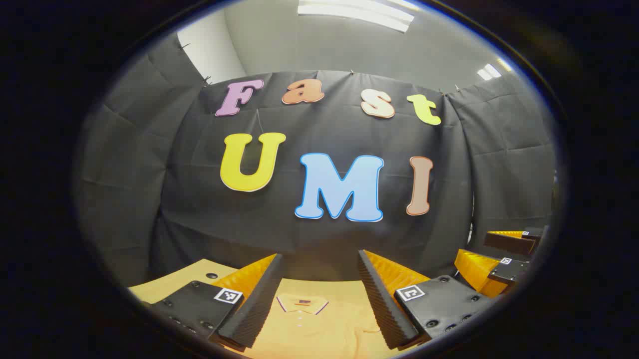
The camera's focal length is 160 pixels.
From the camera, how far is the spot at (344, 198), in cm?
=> 47.2 cm
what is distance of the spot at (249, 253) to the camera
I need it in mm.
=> 460 mm
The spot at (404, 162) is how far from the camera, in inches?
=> 19.0 in
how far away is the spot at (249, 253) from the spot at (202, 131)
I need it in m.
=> 0.557 m
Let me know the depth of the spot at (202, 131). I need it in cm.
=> 48.3 cm
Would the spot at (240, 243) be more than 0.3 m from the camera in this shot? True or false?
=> True
